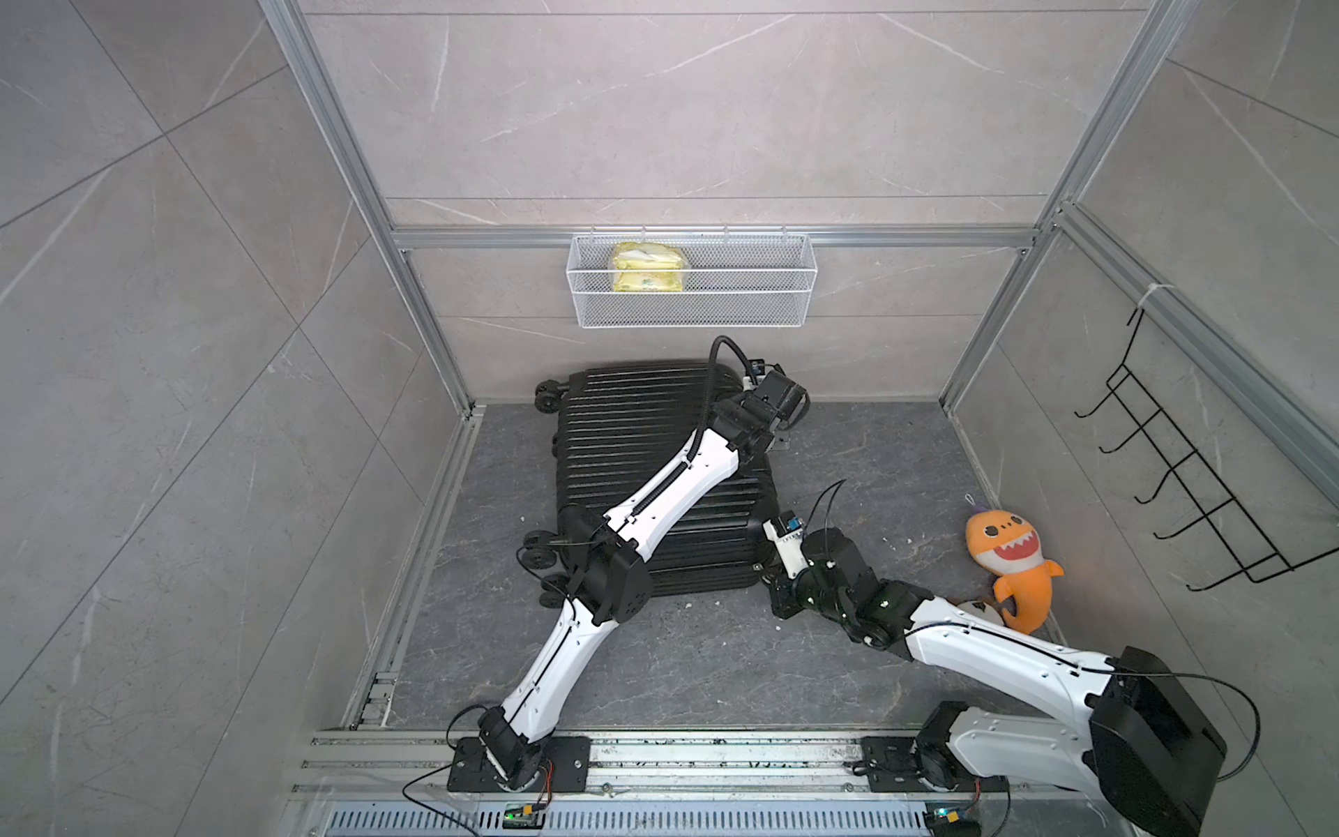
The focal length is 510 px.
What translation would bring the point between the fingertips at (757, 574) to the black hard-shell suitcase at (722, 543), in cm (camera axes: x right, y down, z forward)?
-6.2, -6.3, -5.6
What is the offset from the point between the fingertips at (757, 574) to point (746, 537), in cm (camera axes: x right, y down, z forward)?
-2.4, -7.1, -5.4
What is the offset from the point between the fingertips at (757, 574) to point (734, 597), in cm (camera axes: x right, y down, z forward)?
-2.8, 6.3, 8.3
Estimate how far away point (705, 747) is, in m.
0.778
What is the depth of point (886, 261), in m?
0.995
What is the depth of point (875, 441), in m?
1.158
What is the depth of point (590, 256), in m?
0.942
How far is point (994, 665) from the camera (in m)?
0.506
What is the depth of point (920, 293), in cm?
104.7
